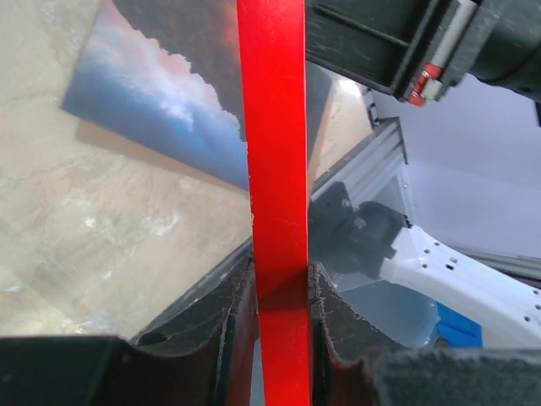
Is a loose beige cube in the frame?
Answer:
no
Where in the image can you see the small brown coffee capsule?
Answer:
not visible
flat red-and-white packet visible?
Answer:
no
The spot at pixel (521, 181) nearer to the lens than the spot at pixel (22, 232)?
Answer:
no
Does the photo show a red bar?
Answer:
yes
How far is the spot at pixel (4, 210) located from the spot at pixel (353, 201), in mm? Roughly is fine. Write numbers in words.
Answer:
four hundred sixty millimetres
